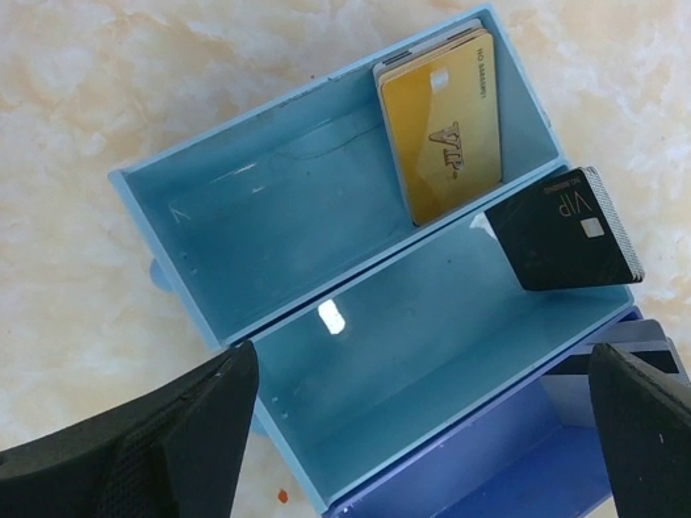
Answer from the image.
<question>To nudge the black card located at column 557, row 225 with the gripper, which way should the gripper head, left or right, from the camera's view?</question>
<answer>right</answer>
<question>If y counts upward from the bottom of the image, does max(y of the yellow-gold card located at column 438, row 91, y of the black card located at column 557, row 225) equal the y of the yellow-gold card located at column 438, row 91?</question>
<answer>yes</answer>
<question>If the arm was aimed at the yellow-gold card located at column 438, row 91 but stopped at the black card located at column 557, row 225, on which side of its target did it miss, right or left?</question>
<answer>right</answer>
